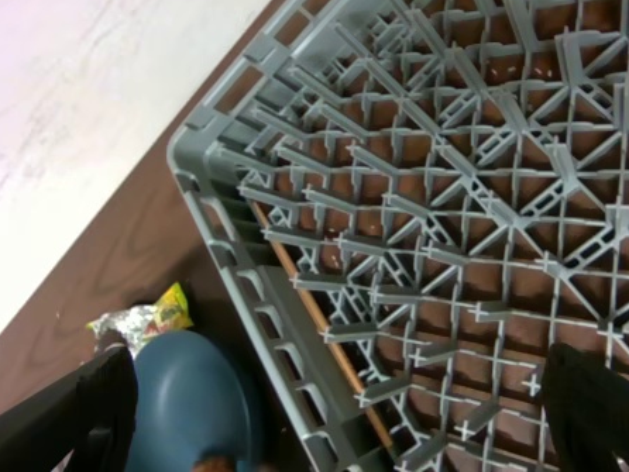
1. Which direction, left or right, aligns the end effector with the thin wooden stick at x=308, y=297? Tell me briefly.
Going by the photo, left.
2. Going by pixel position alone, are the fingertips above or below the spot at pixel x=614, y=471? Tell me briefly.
The fingertips appear above the spot at pixel x=614, y=471 in the camera image.
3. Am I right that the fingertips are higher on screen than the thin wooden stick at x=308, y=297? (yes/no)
No.
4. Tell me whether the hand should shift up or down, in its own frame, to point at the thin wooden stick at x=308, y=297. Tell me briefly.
It's down in the gripper's frame.
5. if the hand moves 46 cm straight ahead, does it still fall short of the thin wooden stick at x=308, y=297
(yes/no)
no
